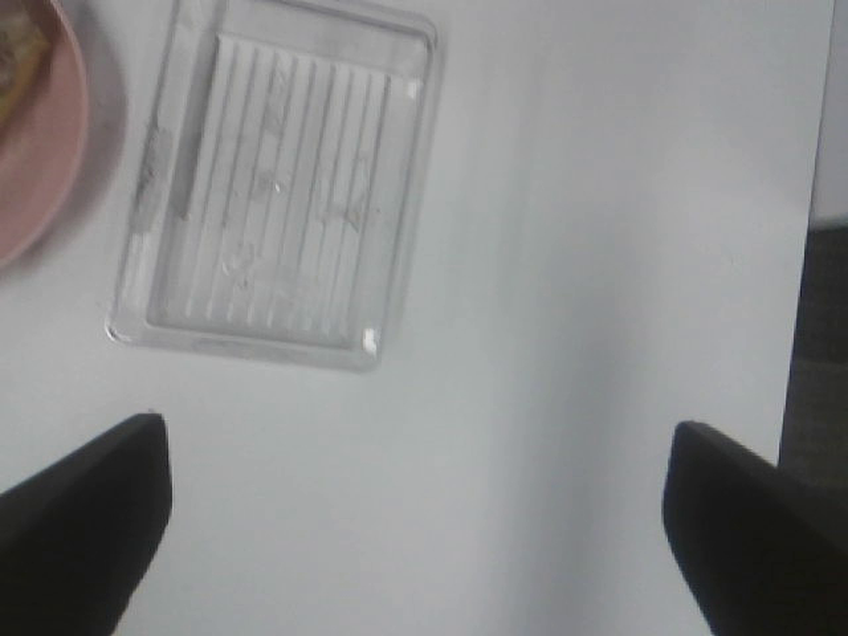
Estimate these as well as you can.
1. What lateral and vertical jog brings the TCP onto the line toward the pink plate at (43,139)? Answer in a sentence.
I'd say 193 mm to the left and 23 mm up.
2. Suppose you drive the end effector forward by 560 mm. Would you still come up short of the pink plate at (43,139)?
no
